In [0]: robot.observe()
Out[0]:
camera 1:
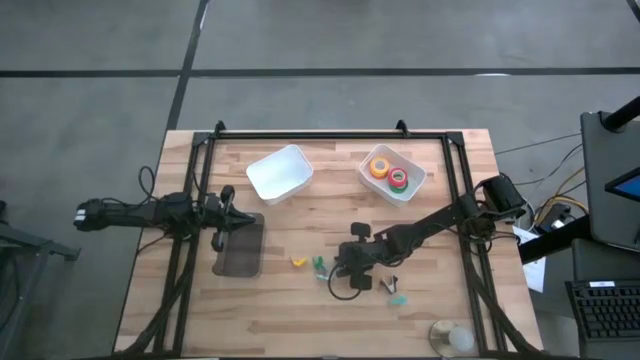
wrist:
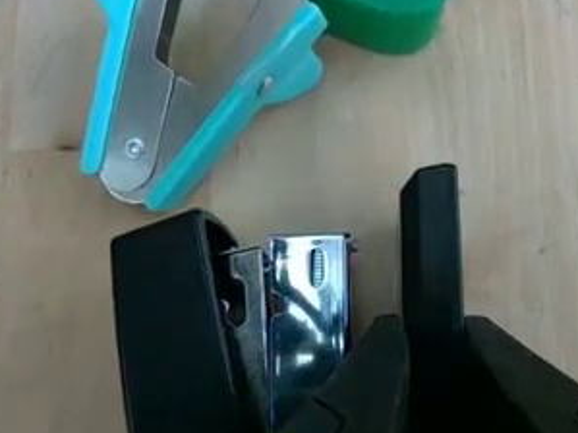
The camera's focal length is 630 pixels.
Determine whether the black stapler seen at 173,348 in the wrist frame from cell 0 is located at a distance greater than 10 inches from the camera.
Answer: nope
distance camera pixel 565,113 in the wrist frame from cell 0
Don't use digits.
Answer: five inches
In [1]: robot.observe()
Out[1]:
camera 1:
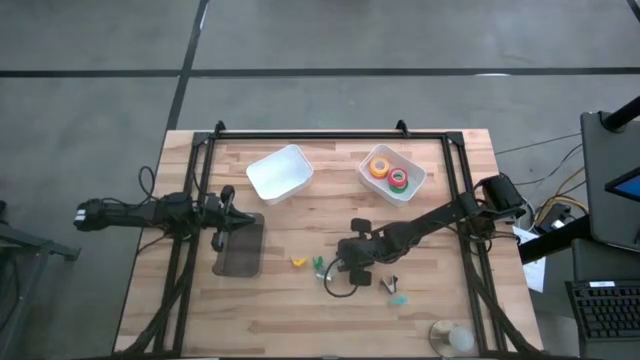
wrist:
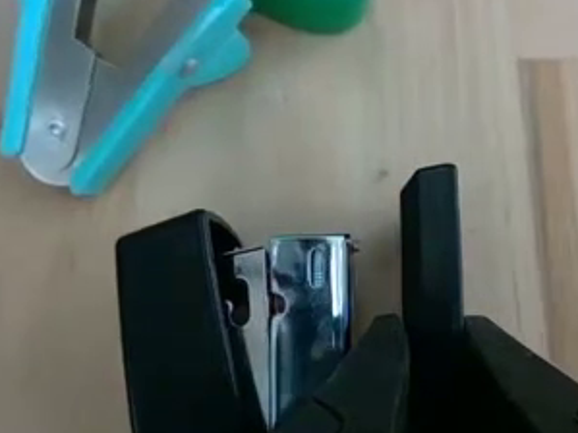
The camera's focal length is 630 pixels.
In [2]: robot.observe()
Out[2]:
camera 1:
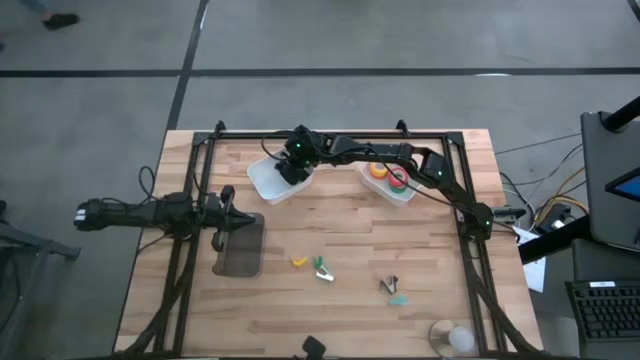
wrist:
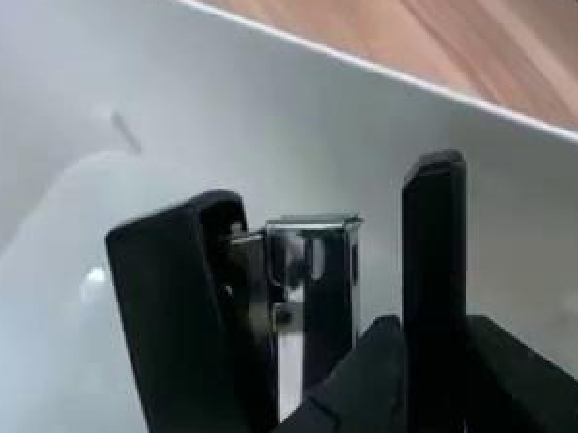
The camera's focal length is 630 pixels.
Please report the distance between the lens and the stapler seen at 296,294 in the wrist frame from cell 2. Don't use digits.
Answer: five inches
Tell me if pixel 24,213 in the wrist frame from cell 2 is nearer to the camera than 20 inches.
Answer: yep
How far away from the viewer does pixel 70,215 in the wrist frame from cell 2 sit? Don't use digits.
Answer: eight inches
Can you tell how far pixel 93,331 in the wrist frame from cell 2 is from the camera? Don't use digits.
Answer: seven inches
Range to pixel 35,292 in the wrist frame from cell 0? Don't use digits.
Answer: five inches
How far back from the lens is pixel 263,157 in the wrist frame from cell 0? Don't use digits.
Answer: six inches
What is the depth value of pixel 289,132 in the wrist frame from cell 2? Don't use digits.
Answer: six inches
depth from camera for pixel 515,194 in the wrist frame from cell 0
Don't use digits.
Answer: five inches
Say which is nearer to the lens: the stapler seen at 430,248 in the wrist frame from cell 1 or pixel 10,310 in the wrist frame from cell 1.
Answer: the stapler seen at 430,248 in the wrist frame from cell 1
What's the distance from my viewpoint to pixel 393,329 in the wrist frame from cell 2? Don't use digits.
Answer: four inches
